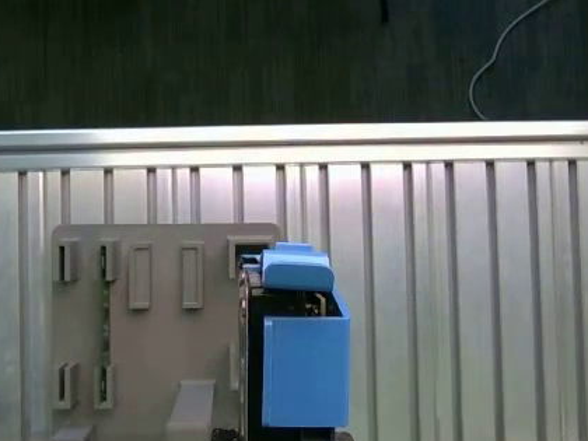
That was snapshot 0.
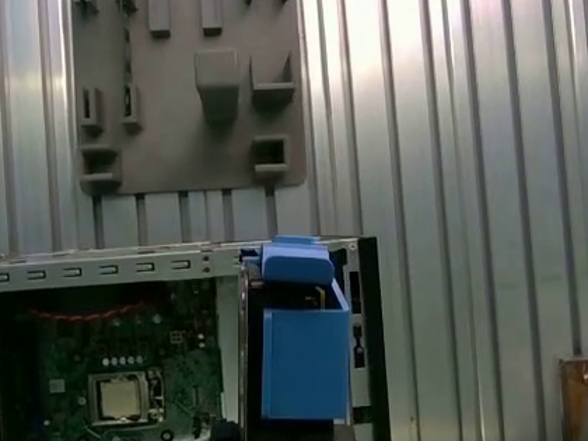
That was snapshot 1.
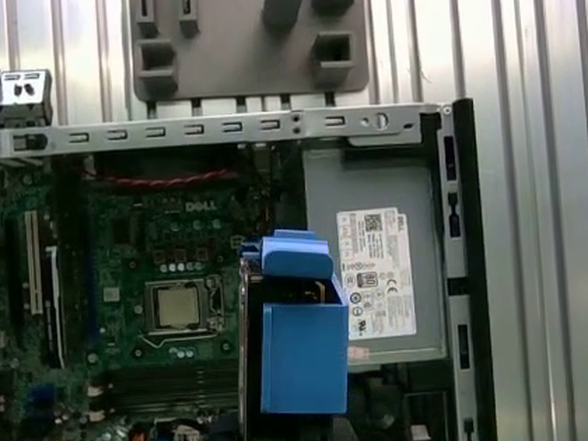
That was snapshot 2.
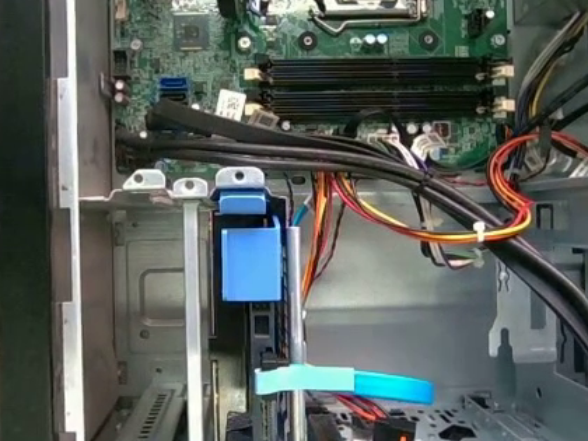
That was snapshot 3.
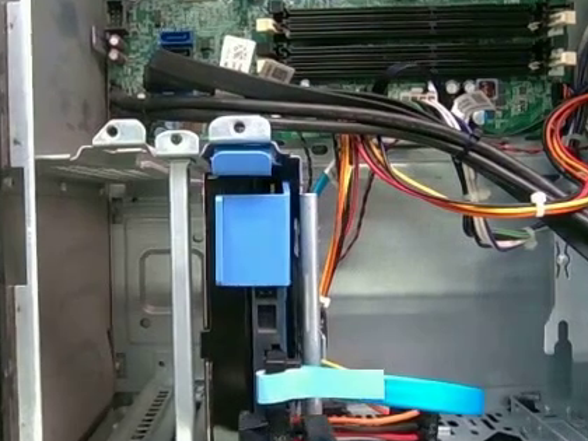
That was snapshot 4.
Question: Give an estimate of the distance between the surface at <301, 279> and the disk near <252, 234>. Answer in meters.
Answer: 0.023 metres

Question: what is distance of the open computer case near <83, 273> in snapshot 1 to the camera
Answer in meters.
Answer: 0.326 metres

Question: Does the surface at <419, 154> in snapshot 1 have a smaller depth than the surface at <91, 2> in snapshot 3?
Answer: No

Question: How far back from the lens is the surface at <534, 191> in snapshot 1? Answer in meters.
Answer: 0.539 metres

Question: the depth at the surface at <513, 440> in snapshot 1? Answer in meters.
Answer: 0.532 metres

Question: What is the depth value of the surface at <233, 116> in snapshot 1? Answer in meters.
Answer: 0.496 metres

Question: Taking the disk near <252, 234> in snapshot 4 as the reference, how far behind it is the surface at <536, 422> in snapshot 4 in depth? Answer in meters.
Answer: 0.131 metres

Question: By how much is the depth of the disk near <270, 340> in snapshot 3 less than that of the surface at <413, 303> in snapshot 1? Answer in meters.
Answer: 0.321 metres

